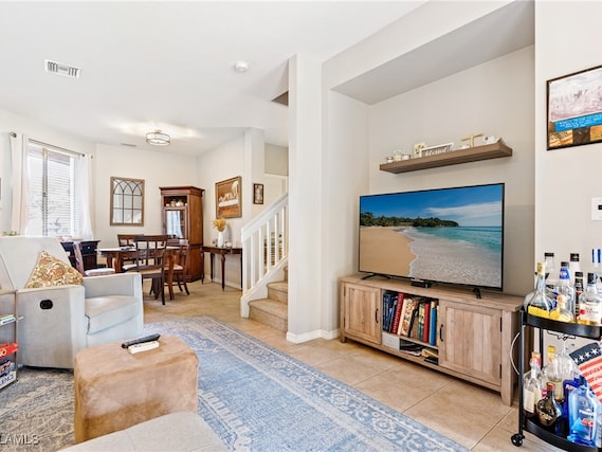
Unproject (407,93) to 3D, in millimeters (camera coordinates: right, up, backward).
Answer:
(1058, 1309, -3181)

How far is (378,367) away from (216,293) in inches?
137

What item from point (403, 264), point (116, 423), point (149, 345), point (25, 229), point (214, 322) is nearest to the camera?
point (116, 423)

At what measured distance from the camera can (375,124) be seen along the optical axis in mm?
3473

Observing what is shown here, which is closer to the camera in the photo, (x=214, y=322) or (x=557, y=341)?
(x=557, y=341)

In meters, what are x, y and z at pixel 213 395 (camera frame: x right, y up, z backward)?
(-0.57, -1.09, -2.09)

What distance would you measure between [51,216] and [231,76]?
409 cm

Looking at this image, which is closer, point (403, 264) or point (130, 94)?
point (403, 264)

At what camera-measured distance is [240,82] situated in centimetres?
373

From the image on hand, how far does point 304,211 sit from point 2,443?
8.12 ft

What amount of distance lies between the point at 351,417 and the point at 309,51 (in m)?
3.04

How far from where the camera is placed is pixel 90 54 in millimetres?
3119

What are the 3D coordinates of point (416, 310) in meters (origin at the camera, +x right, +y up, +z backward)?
(0.92, -0.67, -2.55)

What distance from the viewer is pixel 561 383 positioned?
1.55 metres

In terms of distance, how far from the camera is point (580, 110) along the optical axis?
1.73 meters

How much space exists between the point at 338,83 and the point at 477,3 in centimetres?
128

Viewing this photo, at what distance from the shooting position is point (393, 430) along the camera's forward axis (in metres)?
1.73

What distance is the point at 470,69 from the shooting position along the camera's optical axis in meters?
2.72

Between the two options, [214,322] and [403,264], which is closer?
[403,264]

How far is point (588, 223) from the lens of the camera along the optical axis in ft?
5.56

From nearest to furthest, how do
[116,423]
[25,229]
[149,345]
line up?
[116,423], [149,345], [25,229]

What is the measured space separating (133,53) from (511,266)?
3.82m

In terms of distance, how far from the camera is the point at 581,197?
1.72m
